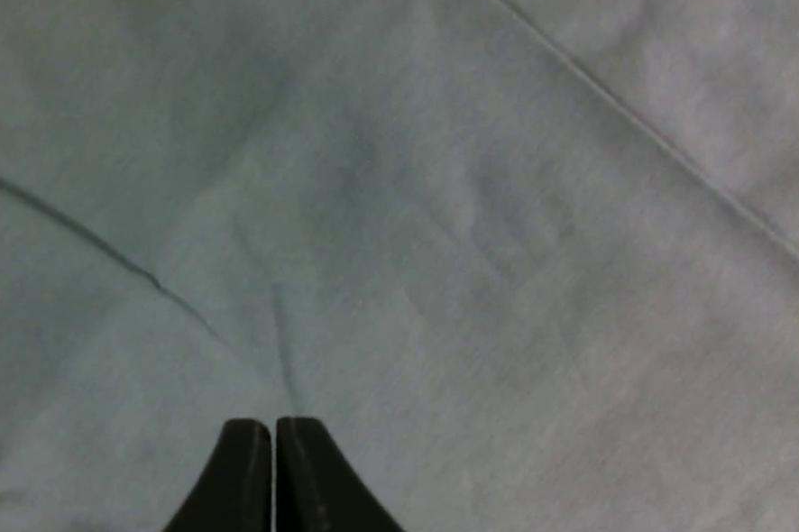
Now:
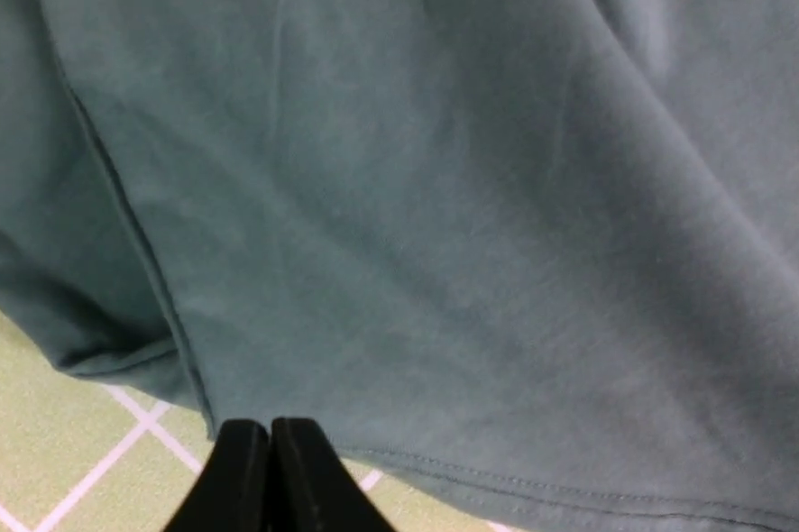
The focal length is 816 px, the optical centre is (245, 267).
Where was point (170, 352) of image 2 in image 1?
hidden
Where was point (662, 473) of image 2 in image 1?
out of view
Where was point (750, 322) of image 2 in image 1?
out of view
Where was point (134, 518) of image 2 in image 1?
out of view
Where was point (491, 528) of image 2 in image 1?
out of view
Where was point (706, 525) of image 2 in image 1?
out of view
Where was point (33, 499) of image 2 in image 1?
out of view
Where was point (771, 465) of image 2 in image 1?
out of view
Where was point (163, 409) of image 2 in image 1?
hidden
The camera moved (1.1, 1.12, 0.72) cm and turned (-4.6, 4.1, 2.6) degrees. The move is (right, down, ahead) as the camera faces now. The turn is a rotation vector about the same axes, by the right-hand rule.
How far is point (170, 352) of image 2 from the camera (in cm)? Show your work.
Match in image 1: hidden, so can't triangulate
Estimated depth ~ 19.3 cm
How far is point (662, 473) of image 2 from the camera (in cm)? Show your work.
Match in image 1: out of view, so can't triangulate
Estimated depth ~ 20.4 cm
